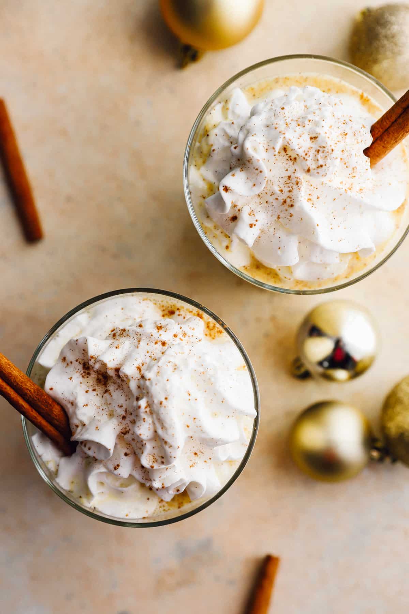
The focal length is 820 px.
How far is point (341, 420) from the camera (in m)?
0.35
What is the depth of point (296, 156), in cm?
29.4
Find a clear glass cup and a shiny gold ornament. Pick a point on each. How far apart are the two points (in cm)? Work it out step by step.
Clear glass cup: at (32, 429), depth ≈ 32.5 cm
Shiny gold ornament: at (336, 342), depth ≈ 34.0 cm
Gap across the image ≈ 12.8 cm
Depth gap = 34.0 - 32.5 = 1.5 cm
Total distance = √(gap across the image² + depth gap²) = √(12.8² + 1.5²) = 12.9 cm
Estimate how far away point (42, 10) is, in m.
0.36
